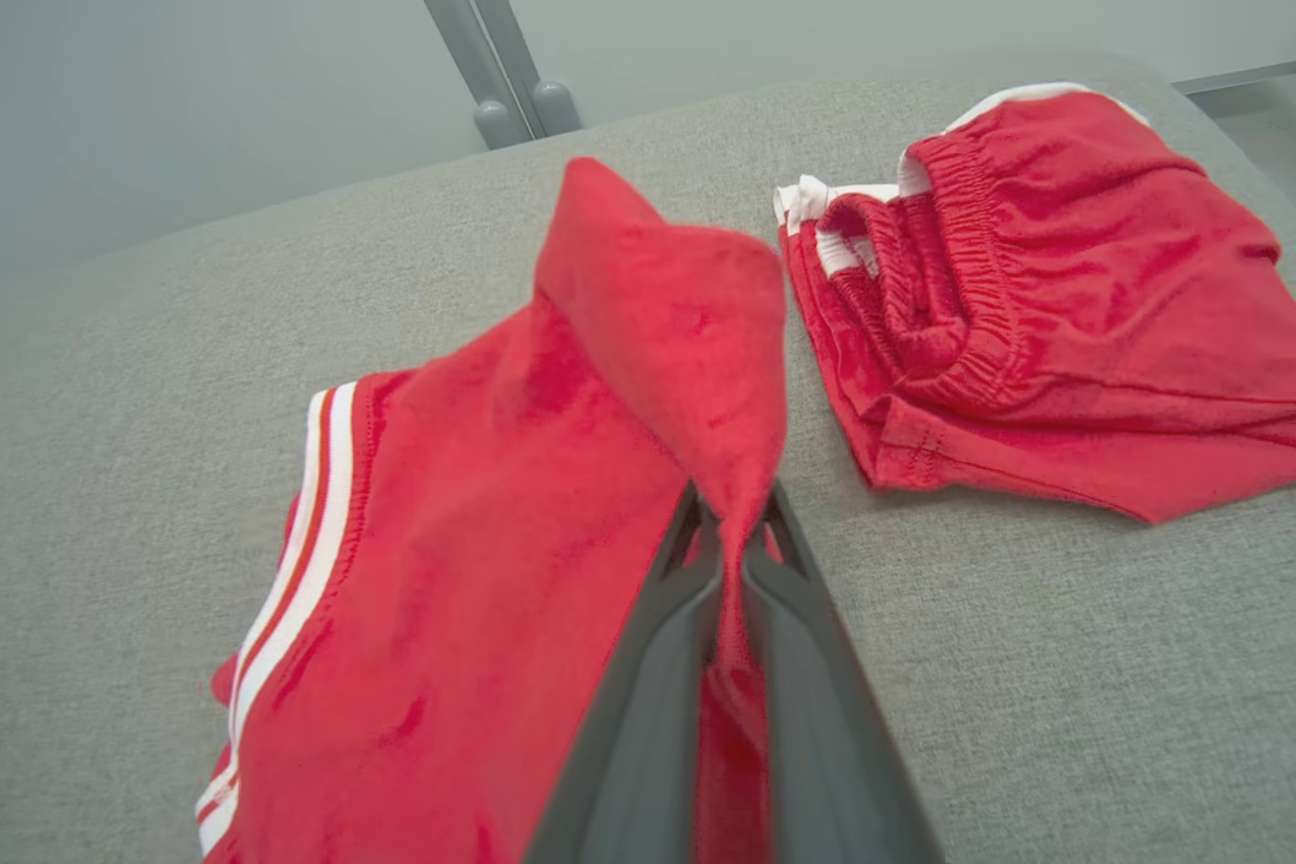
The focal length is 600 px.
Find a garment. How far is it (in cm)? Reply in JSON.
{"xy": [1072, 357], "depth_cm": 17.7}
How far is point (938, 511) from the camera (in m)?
0.20
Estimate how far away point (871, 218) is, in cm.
20.8
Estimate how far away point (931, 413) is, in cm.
19.2
